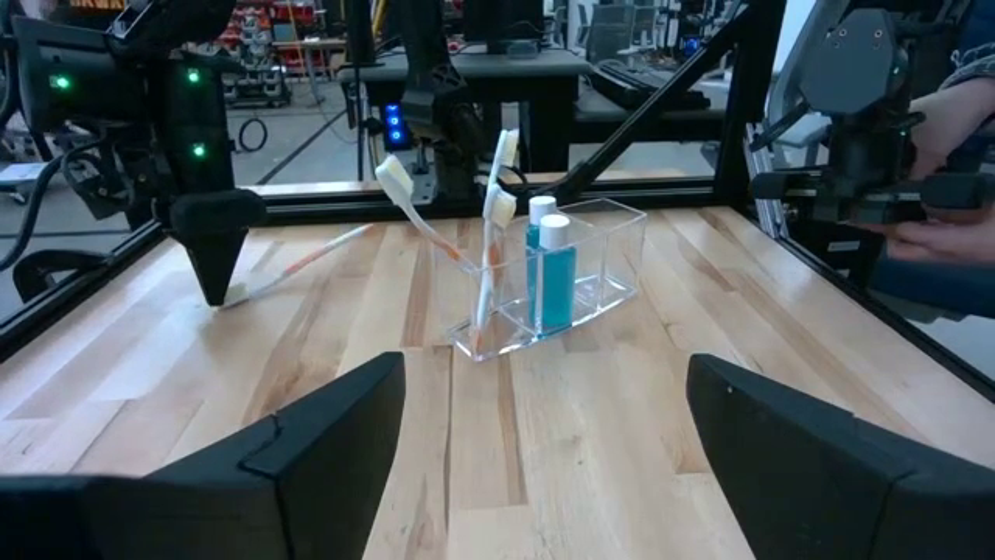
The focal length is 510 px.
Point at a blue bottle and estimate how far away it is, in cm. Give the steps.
Location: (557, 257)
Edge pixels: (558, 215), (558, 330)
Size in pixels = 330 - 215 = 115 px
Real size: about 9.6 cm
Depth = focal length * real size / size in pixels = 510 * 9.6 / 115 = 42.6 cm
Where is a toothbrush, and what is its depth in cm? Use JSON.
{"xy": [243, 293], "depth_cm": 48.4}
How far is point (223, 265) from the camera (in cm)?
43.9
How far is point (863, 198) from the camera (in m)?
0.340
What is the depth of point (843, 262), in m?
0.693
